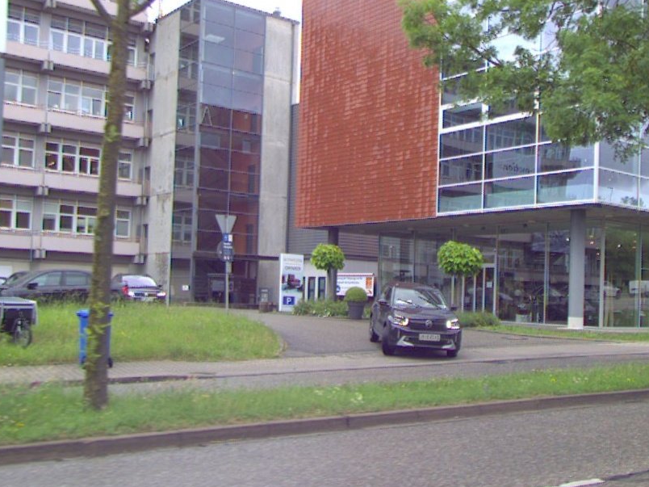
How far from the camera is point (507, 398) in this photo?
10.4m

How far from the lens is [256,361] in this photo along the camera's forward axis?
52.8 ft

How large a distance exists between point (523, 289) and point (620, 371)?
2772 centimetres

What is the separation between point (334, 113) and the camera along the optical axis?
37.1 metres

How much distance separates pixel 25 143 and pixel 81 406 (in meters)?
51.9

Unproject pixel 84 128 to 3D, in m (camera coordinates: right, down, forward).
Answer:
(-17.72, -8.11, 58.46)

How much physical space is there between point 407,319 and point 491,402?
331 inches

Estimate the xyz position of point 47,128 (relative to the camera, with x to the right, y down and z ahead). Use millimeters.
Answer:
(-19923, -7915, 56826)

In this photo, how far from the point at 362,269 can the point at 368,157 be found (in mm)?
17153

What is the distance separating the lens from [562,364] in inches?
508

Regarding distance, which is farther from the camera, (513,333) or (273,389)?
(513,333)

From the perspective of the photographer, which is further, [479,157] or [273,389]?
[479,157]

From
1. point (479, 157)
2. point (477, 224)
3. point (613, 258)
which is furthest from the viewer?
point (613, 258)

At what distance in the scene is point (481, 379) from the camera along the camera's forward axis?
34.1 ft

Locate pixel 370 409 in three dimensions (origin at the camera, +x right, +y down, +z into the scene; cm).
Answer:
(53, 186, 925)

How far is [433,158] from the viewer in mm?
32015

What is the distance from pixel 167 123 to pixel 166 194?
4928 mm

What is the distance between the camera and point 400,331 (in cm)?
1852

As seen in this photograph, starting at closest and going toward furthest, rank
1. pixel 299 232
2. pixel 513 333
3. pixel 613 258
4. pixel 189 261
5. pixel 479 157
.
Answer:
pixel 513 333, pixel 479 157, pixel 613 258, pixel 189 261, pixel 299 232

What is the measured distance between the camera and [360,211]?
3536 cm

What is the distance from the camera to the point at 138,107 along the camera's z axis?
202 ft

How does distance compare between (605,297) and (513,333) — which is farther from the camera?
(605,297)

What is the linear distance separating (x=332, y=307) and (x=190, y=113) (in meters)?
35.3
